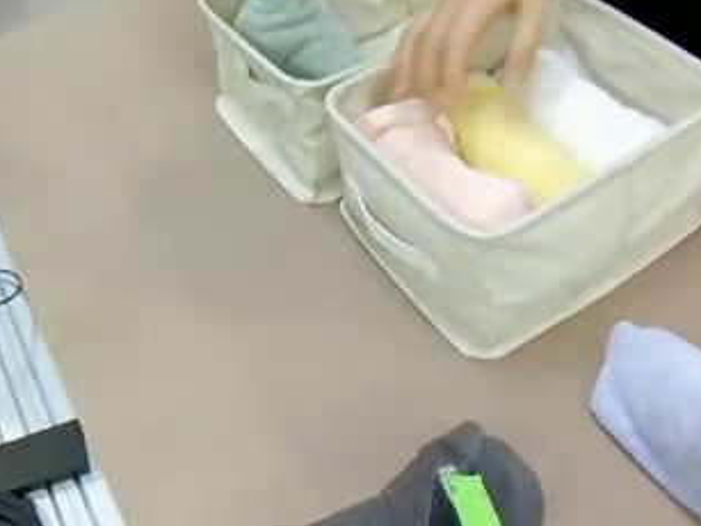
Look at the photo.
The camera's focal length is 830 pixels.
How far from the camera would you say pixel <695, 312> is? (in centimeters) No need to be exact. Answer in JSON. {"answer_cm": 65}
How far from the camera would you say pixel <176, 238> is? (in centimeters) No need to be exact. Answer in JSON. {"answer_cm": 77}
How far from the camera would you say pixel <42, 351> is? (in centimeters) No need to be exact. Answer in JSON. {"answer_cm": 87}
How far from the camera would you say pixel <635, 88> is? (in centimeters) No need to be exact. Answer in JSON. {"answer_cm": 72}
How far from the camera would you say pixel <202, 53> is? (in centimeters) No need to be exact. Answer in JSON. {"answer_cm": 97}
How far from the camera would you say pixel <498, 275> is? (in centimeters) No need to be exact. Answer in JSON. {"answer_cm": 57}
